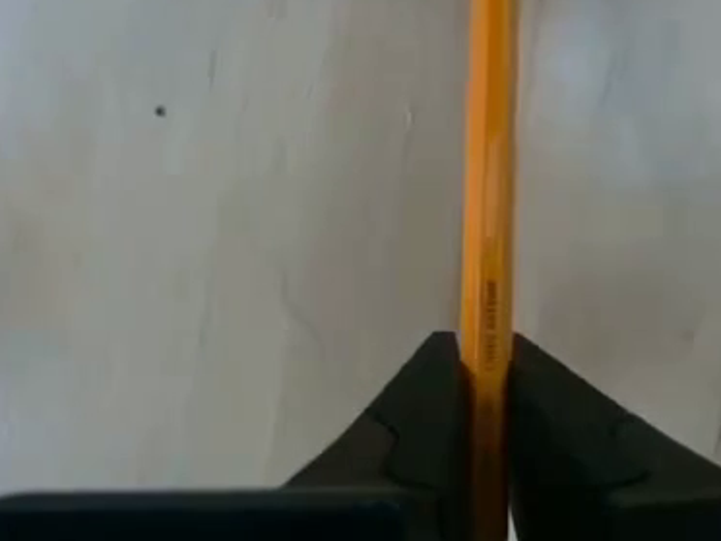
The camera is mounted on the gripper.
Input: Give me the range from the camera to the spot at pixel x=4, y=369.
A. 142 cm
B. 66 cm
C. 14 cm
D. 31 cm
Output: C
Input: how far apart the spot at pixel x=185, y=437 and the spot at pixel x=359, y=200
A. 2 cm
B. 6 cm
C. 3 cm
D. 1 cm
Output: B
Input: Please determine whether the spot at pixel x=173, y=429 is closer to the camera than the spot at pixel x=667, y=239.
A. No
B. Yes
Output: A
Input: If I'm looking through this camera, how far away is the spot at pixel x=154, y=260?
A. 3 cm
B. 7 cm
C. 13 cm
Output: C
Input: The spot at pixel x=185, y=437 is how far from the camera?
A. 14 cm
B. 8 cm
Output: A
